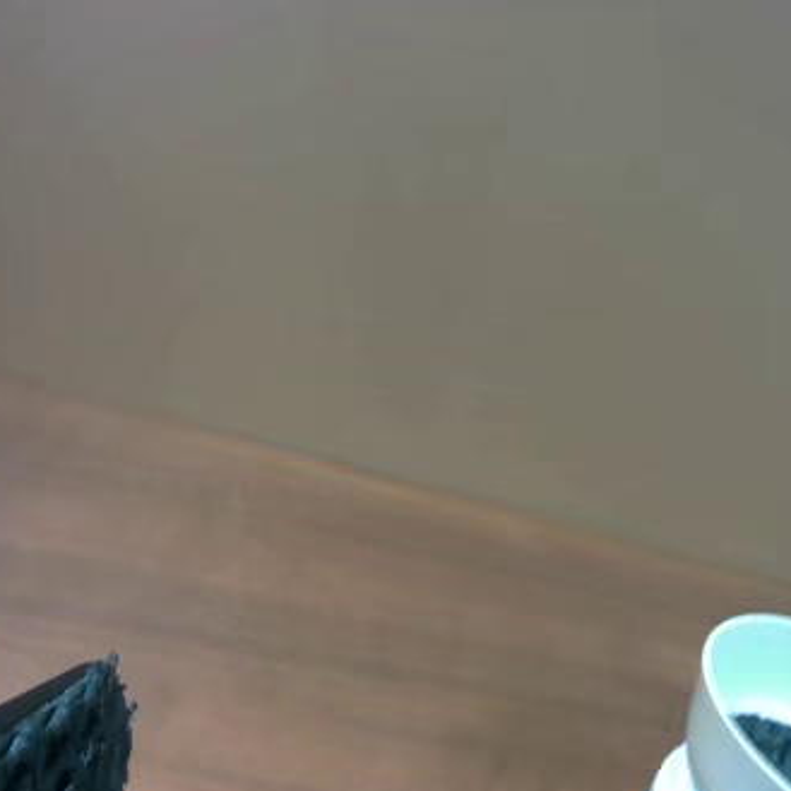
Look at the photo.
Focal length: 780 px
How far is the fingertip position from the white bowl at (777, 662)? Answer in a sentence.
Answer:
The Euclidean distance from the gripper fingertips to the white bowl at (777, 662) is 379 mm.
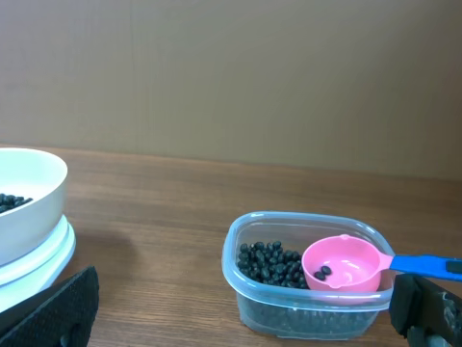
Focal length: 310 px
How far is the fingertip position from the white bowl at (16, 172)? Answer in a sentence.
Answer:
The Euclidean distance from the gripper fingertips to the white bowl at (16, 172) is 390 mm.
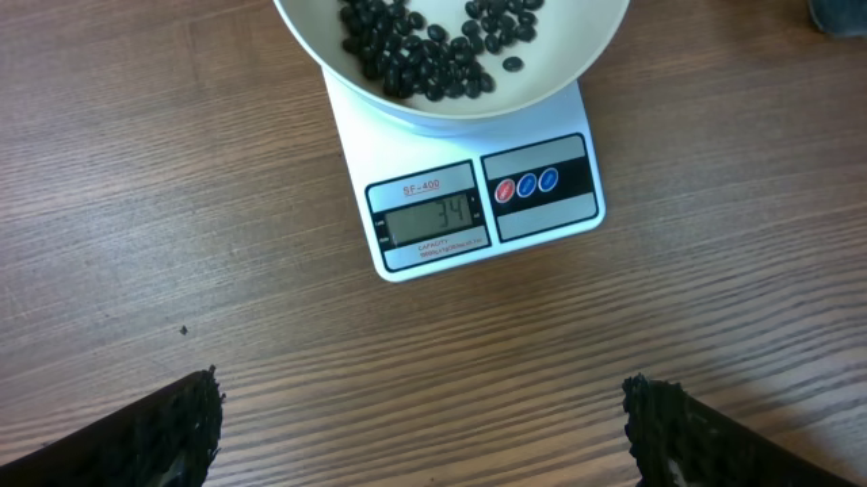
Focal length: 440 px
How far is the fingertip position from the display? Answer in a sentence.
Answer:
The Euclidean distance from the gripper fingertips to the display is 183 mm.
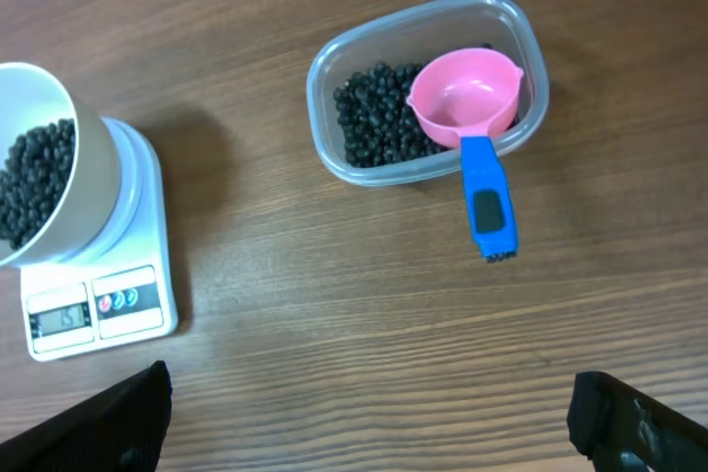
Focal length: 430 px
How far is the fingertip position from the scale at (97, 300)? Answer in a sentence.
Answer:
The Euclidean distance from the gripper fingertips to the scale is 379 mm.
